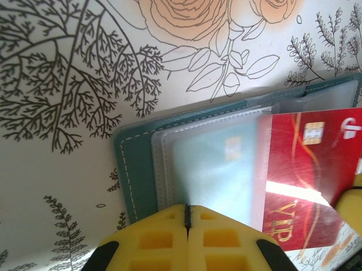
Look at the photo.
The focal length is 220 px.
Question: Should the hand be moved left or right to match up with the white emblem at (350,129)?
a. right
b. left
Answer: a.

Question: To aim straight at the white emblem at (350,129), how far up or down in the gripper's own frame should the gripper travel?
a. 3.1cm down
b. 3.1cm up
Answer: b.

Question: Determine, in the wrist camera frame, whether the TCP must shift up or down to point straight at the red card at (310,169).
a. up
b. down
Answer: a.

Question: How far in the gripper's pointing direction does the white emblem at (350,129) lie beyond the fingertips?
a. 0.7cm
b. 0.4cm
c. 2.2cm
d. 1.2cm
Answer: c.

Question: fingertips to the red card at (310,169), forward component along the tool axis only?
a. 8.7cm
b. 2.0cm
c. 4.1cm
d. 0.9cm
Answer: b.

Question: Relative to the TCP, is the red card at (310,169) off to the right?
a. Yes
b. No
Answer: a.

